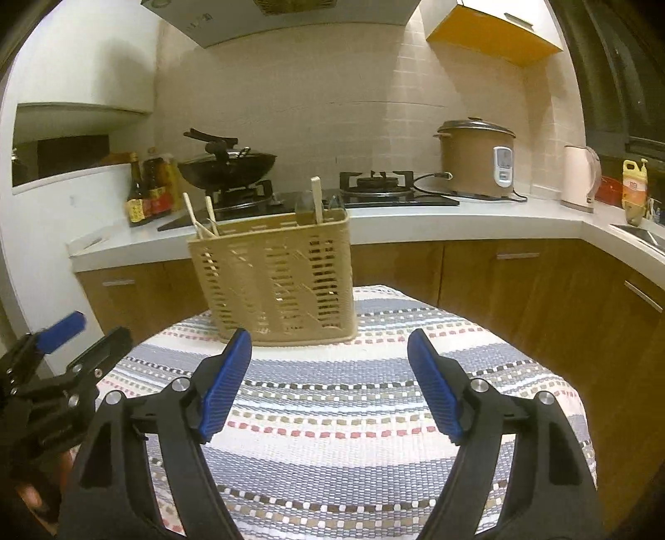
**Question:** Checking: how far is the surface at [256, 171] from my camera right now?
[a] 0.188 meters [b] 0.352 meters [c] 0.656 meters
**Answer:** [c] 0.656 meters

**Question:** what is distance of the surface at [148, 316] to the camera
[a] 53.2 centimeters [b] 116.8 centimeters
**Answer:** [a] 53.2 centimeters

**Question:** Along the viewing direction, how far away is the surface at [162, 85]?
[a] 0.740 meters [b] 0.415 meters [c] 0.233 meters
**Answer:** [a] 0.740 meters

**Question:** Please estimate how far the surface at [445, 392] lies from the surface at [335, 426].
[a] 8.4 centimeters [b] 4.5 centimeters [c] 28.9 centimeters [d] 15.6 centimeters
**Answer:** [d] 15.6 centimeters

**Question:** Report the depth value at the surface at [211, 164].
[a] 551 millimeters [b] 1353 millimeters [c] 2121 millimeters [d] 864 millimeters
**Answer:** [a] 551 millimeters

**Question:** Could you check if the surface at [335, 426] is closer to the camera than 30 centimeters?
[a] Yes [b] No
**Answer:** [a] Yes

